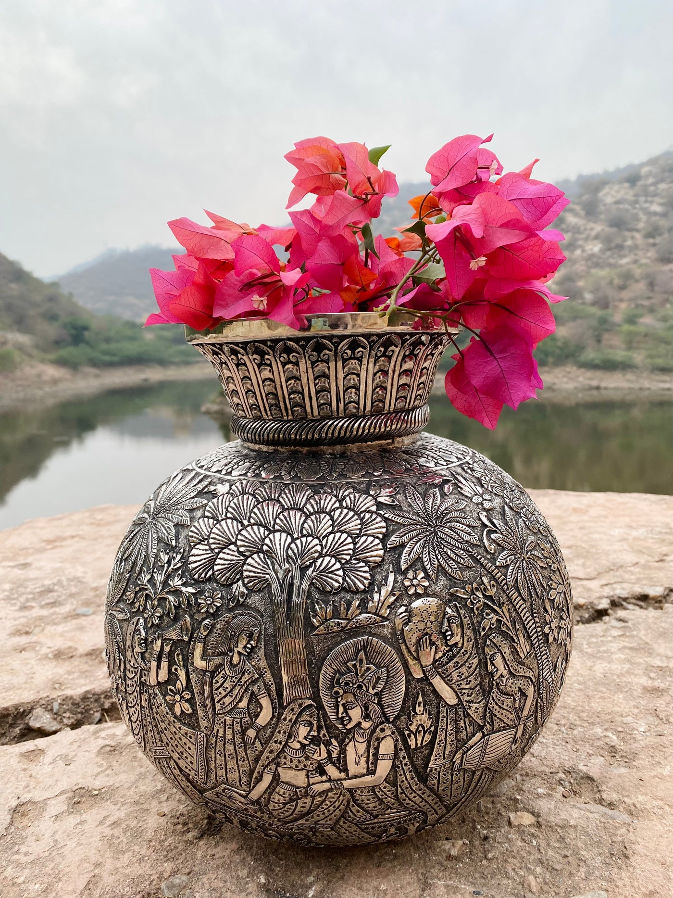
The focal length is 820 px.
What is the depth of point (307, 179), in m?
0.395
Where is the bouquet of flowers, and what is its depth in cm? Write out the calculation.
Position in the image: (412, 270)
Opposite edges: (154, 270), (555, 270)
Span in pixels = 555 − 154 = 401 px
True span ≈ 19.1 cm
Depth = focal length × true span / span in pixels = 820 × 19.1 / 401 = 39.1 cm
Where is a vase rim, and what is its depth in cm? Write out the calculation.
Position in the image: (317, 325)
Opposite edges: (185, 333), (457, 328)
Span in pixels = √((457 − 185)² + (333 − 328)²) = 272 px
True span ≈ 12.8 cm
Depth = focal length × true span / span in pixels = 820 × 12.8 / 272 = 38.6 cm
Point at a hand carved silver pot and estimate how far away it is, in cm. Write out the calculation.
Position in the image: (336, 597)
Opposite edges: (325, 317), (346, 841)
Span in pixels = √((346 − 325)² + (841 − 317)²) = 524 px
True span ≈ 25.0 cm
Depth = focal length × true span / span in pixels = 820 × 25.0 / 524 = 39.1 cm
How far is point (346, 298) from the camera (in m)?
0.399
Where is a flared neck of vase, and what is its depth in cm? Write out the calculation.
Position in the image: (327, 379)
Opposite edges: (221, 379), (432, 379)
Span in pixels = 432 − 221 = 211 px
True span ≈ 10.5 cm
Depth = focal length × true span / span in pixels = 820 × 10.5 / 211 = 40.8 cm
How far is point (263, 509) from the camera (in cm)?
39.2
